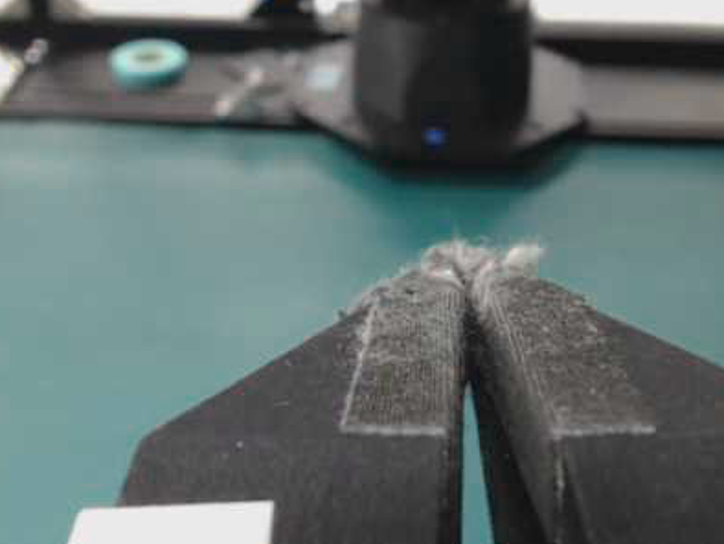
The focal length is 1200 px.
1. pixel x=401, y=96 further than 48 cm from cam
True or false?
True.
2. How much is the distance from pixel x=401, y=96 to pixel x=414, y=68 (cm)? Roughly is fine.
2 cm.
3. So how far is pixel x=599, y=160 from pixel x=4, y=280 (cm)? Roughly is fine.
38 cm.
4. Report the depth value at pixel x=4, y=280. I need it in cm. Roughly is fine.
67 cm.
5. Camera distance of pixel x=133, y=160 (cm)? Roughly is fine.
78 cm.
6. What is the depth value of pixel x=127, y=48 (cm)? Roughly is fine.
93 cm.
7. I'd like to know the distance between pixel x=122, y=201 and pixel x=133, y=160. I need it in cm. Roughly is fine.
5 cm.
8. quick q: pixel x=414, y=68 under 100 cm from the cam? True or false?
True.
